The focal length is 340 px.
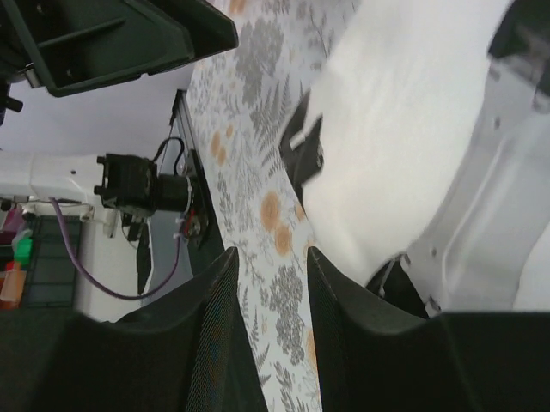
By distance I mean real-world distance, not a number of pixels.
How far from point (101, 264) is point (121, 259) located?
0.136 m

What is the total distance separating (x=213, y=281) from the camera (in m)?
0.100

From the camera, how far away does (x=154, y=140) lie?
2.694 ft

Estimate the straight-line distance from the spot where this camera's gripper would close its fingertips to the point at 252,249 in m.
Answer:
0.228

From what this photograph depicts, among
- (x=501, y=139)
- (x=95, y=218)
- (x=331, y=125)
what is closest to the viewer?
(x=501, y=139)

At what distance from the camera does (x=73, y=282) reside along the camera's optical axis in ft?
7.899

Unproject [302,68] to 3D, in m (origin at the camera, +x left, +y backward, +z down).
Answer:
(-0.026, -0.320, -0.135)

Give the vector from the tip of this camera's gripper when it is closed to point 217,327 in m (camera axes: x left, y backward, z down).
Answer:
(0.015, 0.055, 0.014)

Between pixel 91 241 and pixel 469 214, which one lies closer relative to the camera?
pixel 469 214

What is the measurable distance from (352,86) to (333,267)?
14.3 centimetres

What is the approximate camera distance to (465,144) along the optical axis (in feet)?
0.473

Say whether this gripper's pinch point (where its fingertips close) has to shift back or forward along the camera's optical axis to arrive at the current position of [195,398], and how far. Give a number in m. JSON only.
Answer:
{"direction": "back", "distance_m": 0.078}

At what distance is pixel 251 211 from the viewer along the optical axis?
0.384 meters

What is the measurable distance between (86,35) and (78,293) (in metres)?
2.682

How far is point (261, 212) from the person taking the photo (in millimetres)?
363

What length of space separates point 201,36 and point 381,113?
4.15 inches

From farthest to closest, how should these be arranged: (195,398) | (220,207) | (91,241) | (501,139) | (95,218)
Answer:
(91,241) → (95,218) → (220,207) → (501,139) → (195,398)

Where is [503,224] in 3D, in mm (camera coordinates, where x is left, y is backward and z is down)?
(-89, -130, 6)

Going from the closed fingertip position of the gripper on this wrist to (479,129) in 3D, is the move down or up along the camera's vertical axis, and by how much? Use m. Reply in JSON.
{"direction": "up", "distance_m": 0.053}

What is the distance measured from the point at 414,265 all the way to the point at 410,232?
1.7 cm

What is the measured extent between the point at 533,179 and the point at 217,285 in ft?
0.393

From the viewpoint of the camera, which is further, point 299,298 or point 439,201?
point 299,298

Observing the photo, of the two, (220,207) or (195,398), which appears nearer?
(195,398)

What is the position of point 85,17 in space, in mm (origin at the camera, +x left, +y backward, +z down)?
(88, -155, -89)

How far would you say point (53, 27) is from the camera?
0.538ft

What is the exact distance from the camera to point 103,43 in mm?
158

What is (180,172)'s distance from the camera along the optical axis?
2.212 feet
